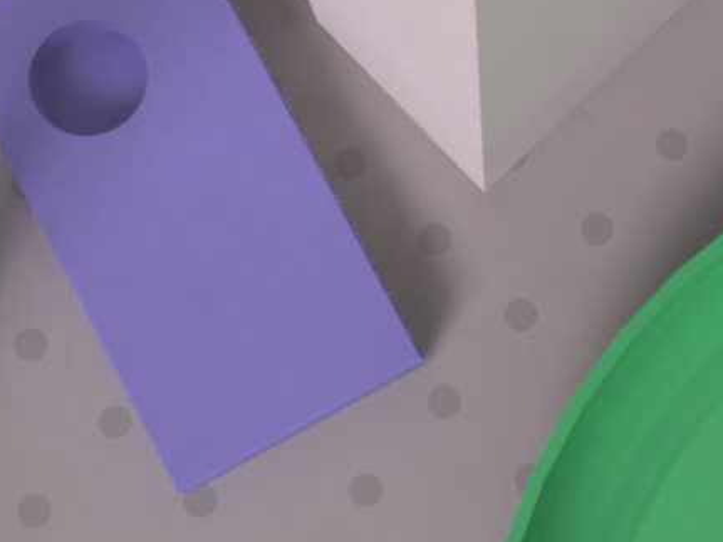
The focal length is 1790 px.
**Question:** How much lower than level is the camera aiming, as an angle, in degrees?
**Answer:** 82 deg.

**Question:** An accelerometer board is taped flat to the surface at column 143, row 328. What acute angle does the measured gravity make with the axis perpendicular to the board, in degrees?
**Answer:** 0 deg.

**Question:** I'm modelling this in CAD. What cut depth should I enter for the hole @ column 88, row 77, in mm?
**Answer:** 7mm.

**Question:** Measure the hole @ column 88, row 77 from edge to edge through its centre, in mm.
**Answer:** 18mm.

